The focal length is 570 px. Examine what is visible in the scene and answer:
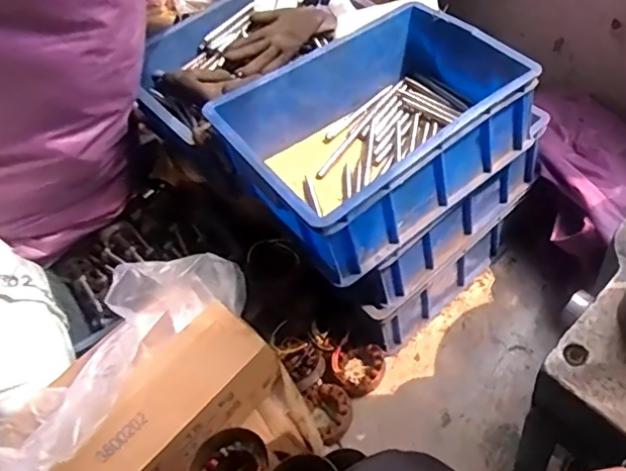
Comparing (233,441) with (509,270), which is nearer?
(233,441)

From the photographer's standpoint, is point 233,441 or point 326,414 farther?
point 326,414

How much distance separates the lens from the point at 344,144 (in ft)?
3.03

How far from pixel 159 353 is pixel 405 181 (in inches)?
15.20

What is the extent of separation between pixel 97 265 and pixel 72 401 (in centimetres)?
42.8

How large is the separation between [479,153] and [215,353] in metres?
0.45

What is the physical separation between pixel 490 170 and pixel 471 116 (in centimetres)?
13.2

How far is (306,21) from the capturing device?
1019mm

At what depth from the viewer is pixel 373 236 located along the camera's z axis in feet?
2.51

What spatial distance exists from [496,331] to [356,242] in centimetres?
39.8

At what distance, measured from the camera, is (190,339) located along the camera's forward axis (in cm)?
82.2

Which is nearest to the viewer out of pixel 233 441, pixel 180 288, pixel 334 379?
pixel 233 441

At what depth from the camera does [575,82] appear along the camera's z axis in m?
1.16

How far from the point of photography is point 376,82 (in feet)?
3.10

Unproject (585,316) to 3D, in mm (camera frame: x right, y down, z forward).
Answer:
(261, 79, 510)

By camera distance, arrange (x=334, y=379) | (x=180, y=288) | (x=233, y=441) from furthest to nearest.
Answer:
(x=334, y=379)
(x=180, y=288)
(x=233, y=441)

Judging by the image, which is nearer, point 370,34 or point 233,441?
point 233,441

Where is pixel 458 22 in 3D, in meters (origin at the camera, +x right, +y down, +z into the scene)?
(0.231, -0.336, 0.855)

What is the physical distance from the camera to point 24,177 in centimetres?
89.5

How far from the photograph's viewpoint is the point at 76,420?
0.75 m

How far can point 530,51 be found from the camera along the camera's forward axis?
120.4 centimetres

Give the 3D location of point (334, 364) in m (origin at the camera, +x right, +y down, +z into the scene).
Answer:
(0.046, 0.209, 0.970)

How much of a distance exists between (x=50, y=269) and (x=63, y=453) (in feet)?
1.59
